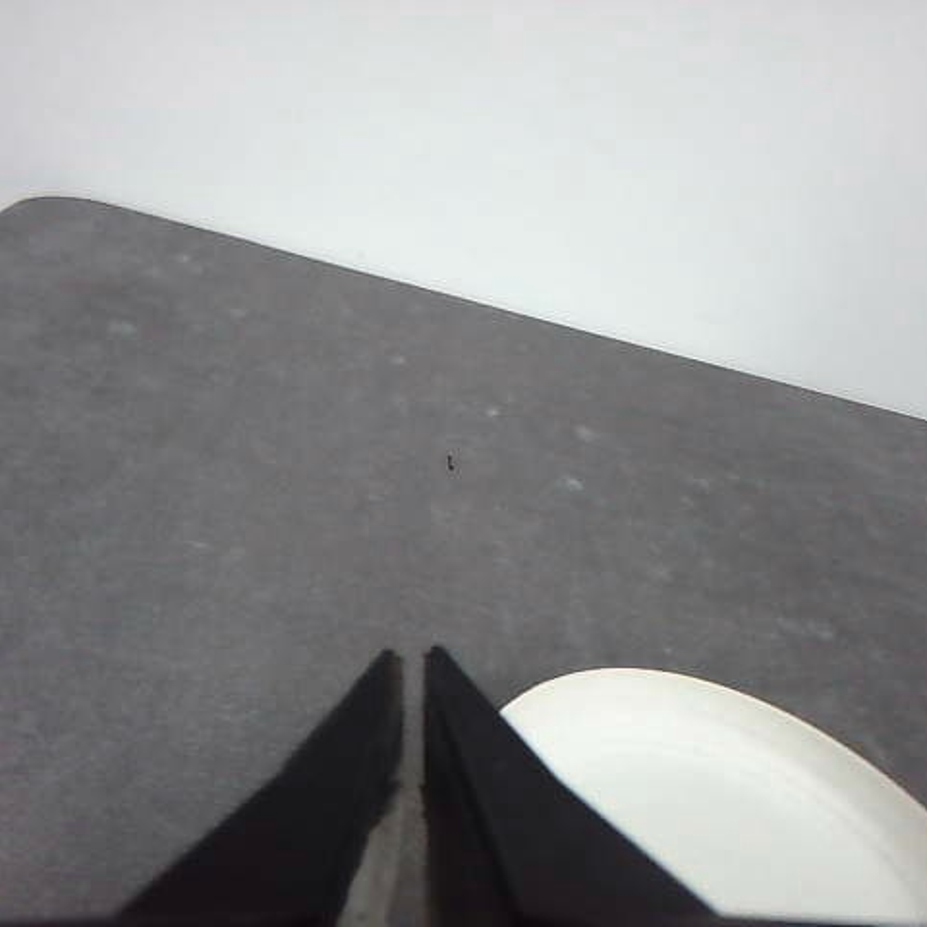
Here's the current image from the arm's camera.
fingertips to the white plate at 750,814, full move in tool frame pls right by 12.7 centimeters, down by 17.1 centimeters and forward by 16.3 centimeters
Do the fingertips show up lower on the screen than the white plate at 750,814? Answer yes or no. no
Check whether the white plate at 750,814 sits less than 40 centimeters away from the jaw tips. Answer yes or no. yes
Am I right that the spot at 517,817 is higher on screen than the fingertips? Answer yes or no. no
